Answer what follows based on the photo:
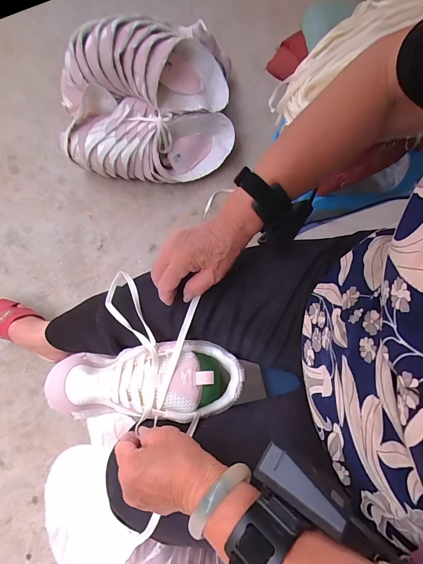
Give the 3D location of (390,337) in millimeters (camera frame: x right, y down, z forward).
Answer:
(133, 41, 227)

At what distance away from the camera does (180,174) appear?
827 mm

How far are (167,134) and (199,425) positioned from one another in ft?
2.152

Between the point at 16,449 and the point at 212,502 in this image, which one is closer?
the point at 212,502

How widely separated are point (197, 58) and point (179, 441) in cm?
83.0

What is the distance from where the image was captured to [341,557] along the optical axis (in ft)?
0.690

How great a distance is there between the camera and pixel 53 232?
0.827 metres

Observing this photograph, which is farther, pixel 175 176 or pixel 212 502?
pixel 175 176

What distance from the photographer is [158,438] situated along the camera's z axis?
0.298m

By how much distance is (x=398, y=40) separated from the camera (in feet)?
0.869

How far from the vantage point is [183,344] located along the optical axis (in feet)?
1.252

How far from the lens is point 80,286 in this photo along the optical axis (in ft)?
2.541

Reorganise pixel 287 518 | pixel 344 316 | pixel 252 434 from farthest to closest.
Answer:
1. pixel 252 434
2. pixel 344 316
3. pixel 287 518

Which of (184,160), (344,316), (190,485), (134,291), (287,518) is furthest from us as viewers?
(184,160)

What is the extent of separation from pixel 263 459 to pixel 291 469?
0.86 inches

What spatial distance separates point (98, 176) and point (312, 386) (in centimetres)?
77.8

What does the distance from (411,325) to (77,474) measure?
0.519 m

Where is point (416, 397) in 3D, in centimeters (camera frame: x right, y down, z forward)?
(13.4, 7.6, 20.1)

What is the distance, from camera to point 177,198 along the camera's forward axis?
84.2 cm

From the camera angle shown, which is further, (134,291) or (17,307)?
(17,307)

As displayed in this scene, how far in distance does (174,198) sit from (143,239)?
0.140 metres

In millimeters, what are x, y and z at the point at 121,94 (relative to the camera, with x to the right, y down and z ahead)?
(-216, -448, 735)

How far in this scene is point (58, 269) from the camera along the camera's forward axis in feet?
2.597
